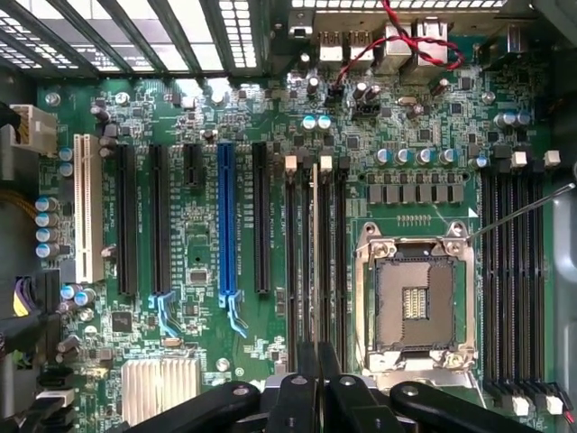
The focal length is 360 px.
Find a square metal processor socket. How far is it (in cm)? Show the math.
Position in the image: (416, 302)
Opposite edges: (414, 259), (415, 350)
Size in pixels = √((415 - 414)² + (350 - 259)²) = 91 px
Real size ≈ 5.7 cm
Depth = focal length × real size / size in pixels = 360 × 5.7 / 91 = 22.5 cm
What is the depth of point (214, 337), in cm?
21.9
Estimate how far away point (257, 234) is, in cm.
21.0
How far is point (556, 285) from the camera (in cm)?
22.4
